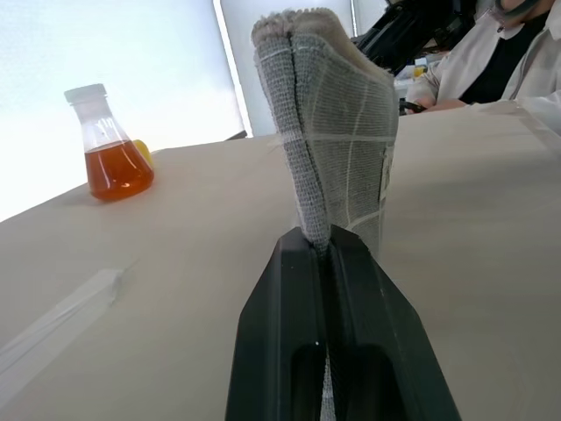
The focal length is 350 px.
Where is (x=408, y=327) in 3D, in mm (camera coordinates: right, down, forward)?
(23, 21, 62)

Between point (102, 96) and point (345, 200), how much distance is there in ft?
1.636

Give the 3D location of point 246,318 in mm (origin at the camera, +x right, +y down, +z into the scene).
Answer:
(-6, 20, 65)

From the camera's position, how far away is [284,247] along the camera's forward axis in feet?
0.249

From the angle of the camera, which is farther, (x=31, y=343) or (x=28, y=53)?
(x=28, y=53)

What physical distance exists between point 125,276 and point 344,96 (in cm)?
26.4

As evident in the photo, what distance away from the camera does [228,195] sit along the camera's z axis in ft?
1.410

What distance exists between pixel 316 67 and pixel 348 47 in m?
0.016

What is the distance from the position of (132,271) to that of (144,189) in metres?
0.281

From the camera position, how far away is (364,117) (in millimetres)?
111

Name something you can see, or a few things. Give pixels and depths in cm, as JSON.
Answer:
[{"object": "person", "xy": [500, 52], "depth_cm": 95.1}]

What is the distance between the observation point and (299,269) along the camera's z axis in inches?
2.77

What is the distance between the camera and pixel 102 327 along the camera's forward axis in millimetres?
233

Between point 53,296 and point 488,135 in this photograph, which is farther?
point 488,135

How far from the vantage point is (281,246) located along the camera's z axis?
0.077m

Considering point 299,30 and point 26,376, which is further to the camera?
point 26,376

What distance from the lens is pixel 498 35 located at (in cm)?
94.5

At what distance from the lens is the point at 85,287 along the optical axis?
11.51 inches
